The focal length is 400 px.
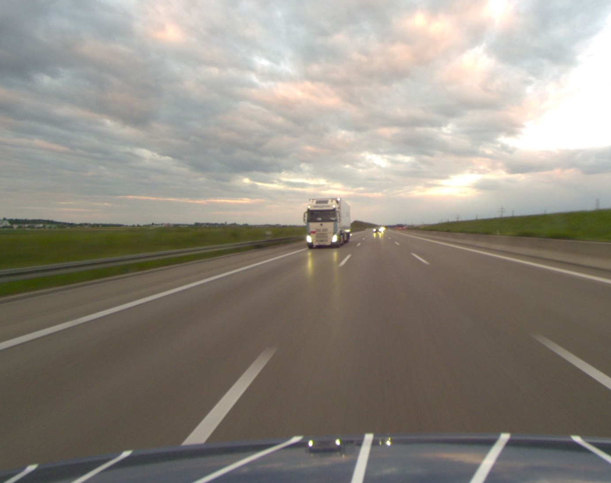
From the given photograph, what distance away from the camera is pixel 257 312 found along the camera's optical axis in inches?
335

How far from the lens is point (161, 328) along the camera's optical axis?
762 centimetres

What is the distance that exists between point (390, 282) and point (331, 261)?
833cm

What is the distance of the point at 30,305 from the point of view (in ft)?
36.1

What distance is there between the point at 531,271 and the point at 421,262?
5.27 metres

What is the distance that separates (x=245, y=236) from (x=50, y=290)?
83.5 ft

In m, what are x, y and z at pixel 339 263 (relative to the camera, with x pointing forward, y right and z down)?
(18.63, 1.73, 1.00)

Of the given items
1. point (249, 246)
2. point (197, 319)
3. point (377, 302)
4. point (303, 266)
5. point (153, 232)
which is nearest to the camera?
point (197, 319)

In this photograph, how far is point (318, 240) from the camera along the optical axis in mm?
31004

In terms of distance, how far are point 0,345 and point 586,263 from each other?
14623 mm

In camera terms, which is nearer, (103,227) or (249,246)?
(103,227)

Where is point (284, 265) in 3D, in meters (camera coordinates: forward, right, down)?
(18.62, -0.76, 1.09)

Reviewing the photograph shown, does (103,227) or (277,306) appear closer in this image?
(277,306)

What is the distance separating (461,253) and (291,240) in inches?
1034

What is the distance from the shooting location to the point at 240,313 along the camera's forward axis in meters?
8.46

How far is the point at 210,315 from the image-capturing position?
845 cm

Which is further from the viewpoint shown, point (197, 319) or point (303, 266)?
point (303, 266)

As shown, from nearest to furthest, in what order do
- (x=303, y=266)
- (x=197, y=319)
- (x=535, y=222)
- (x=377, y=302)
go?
(x=197, y=319), (x=377, y=302), (x=303, y=266), (x=535, y=222)

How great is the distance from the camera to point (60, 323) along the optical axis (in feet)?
28.2

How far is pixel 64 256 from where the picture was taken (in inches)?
661

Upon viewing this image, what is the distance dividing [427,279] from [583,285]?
4.20 metres

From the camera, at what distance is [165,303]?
10.1m

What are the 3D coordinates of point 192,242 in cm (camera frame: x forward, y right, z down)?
(2721, -683, 3)
